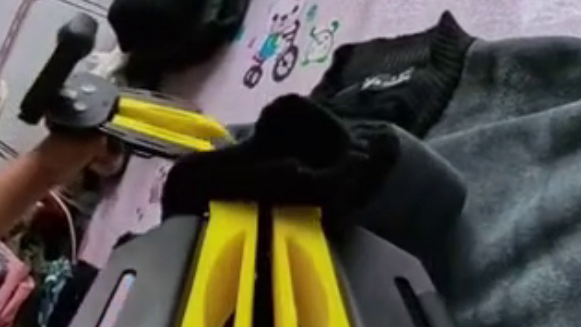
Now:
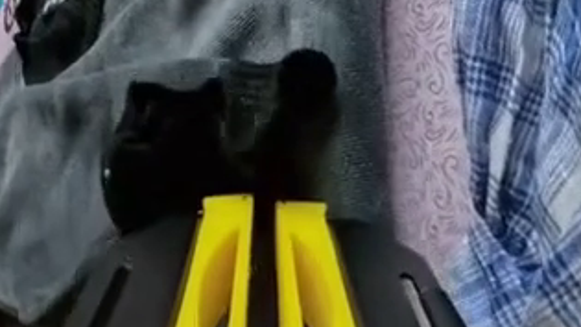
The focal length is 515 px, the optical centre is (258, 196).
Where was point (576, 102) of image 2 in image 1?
out of view
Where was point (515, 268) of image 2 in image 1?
out of view
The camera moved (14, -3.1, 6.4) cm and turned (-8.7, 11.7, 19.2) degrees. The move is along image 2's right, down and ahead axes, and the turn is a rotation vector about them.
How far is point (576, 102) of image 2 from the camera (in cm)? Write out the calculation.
Same point in image 1: out of view, so can't triangulate
Estimated depth ≈ 10.1 cm
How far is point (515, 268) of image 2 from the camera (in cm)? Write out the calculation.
Same point in image 1: out of view, so can't triangulate
Estimated depth ≈ 14.6 cm
